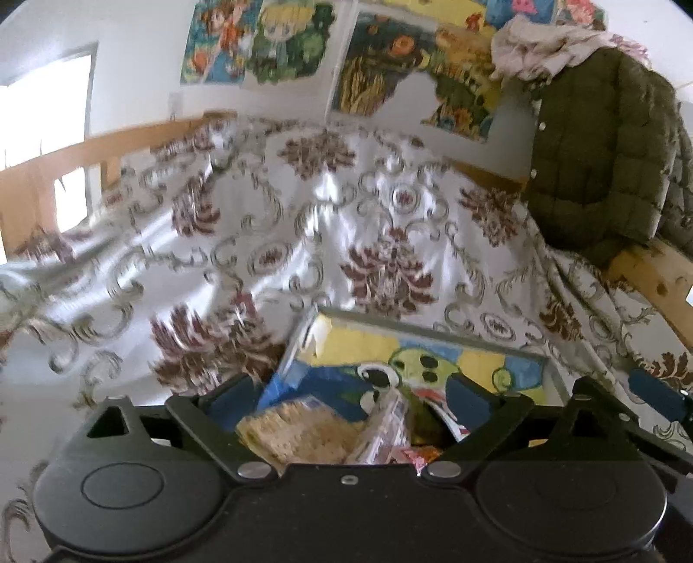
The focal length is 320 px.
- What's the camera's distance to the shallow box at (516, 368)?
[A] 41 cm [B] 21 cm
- A
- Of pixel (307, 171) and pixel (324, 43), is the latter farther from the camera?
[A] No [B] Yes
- B
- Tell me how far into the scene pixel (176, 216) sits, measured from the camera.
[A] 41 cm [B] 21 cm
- A
